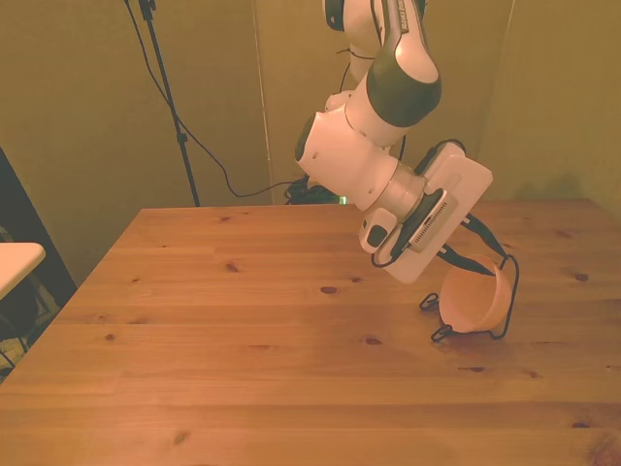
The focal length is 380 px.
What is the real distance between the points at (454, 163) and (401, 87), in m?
0.130
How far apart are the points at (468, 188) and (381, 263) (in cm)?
15.7
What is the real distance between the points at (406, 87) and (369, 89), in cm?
5.0
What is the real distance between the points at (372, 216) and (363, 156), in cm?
8.7
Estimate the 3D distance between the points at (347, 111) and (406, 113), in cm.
10.2
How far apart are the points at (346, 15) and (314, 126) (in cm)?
27.3
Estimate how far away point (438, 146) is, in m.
0.525
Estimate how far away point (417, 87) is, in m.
0.461
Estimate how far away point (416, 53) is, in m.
0.476
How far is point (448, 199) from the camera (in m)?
0.531
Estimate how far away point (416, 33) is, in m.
0.519
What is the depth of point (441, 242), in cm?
54.9
